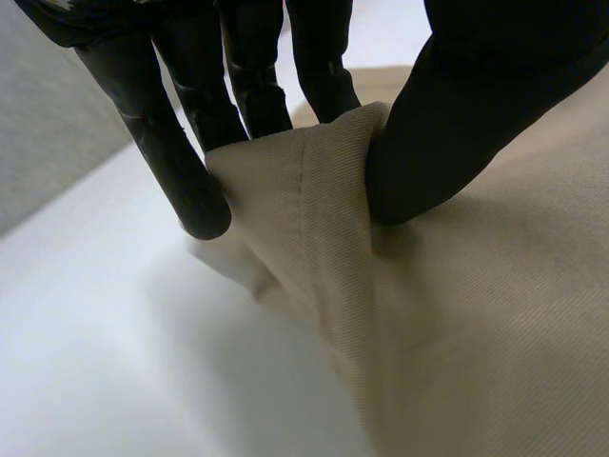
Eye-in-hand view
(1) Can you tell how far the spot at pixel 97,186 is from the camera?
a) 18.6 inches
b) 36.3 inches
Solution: a
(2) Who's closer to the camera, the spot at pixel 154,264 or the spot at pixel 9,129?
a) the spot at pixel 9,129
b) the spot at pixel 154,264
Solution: b
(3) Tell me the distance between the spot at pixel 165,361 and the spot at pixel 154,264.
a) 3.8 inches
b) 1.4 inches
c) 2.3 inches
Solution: a
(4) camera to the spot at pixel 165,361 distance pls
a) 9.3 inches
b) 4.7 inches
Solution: a
